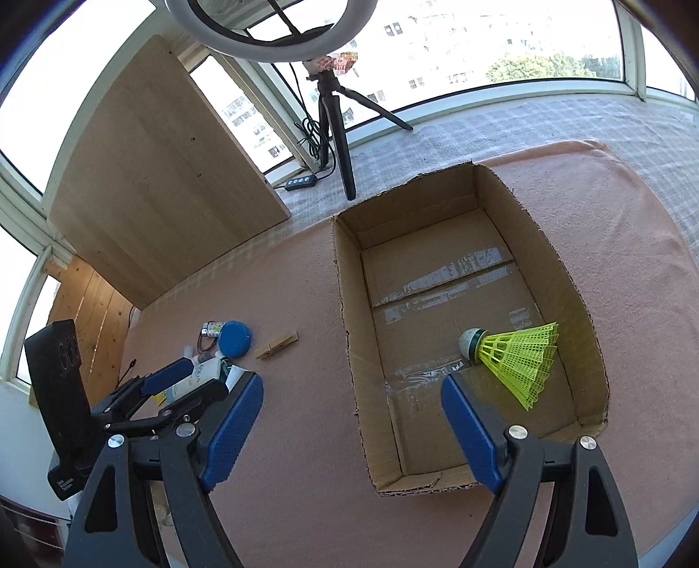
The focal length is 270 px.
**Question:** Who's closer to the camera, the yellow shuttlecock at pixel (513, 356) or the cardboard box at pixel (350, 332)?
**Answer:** yellow shuttlecock

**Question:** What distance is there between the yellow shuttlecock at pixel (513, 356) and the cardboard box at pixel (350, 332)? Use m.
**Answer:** 0.124

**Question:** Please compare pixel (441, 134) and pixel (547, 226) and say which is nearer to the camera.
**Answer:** pixel (547, 226)

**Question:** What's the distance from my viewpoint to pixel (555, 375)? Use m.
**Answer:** 0.166

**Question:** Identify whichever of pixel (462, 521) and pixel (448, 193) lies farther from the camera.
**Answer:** pixel (448, 193)

